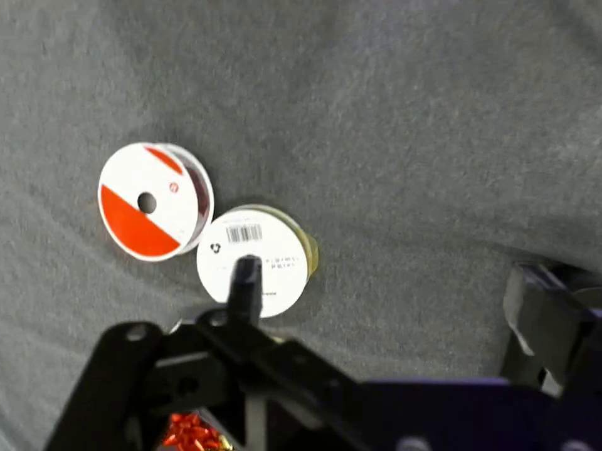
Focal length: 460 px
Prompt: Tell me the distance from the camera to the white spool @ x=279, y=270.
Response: ~39.7 cm

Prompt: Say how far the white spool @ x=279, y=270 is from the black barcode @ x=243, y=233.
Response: ~4.5 cm

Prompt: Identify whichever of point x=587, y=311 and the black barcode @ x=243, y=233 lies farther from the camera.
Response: the black barcode @ x=243, y=233

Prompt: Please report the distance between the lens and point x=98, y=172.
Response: ~42.4 cm

